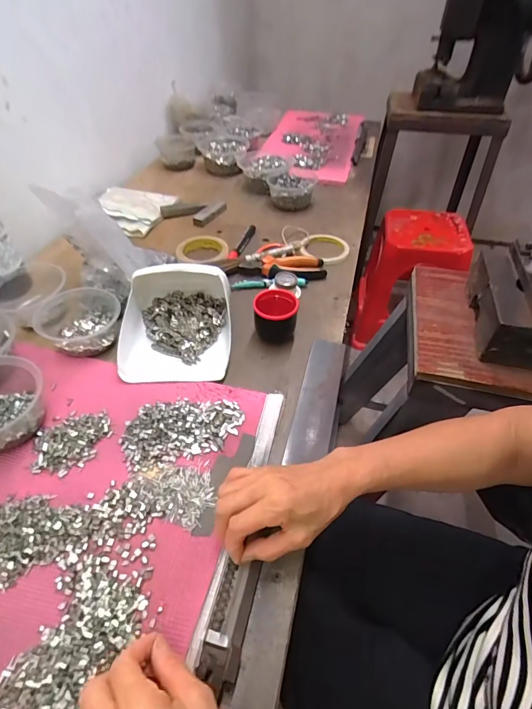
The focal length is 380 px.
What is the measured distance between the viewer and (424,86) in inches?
54.69

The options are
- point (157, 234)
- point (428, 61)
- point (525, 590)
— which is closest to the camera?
point (525, 590)

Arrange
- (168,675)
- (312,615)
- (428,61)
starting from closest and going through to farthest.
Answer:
1. (168,675)
2. (312,615)
3. (428,61)

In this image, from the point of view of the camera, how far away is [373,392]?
1087 mm

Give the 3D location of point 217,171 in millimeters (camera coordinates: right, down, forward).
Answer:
(-124, -473, 974)

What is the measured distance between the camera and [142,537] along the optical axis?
0.371 metres

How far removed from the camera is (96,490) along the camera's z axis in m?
0.403

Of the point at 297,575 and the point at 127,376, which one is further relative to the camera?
the point at 127,376

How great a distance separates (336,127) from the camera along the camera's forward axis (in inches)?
47.54

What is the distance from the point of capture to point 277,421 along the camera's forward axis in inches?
18.33

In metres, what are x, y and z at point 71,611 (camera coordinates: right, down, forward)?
(-0.168, 0.222, 0.326)

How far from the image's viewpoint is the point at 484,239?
2.038 meters

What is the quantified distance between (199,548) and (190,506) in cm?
4.3

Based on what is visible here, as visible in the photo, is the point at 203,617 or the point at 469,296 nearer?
the point at 203,617

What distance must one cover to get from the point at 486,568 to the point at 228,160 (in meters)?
0.988

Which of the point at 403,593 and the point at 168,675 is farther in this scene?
the point at 403,593

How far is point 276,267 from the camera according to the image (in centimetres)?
66.7

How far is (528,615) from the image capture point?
0.288 metres

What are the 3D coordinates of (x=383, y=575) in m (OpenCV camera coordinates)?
(0.165, 0.312, 0.533)

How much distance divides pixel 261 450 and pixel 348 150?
3.234 feet

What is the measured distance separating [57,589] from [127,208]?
0.706 meters

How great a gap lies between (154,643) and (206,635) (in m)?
0.043

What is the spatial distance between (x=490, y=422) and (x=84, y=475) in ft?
1.443
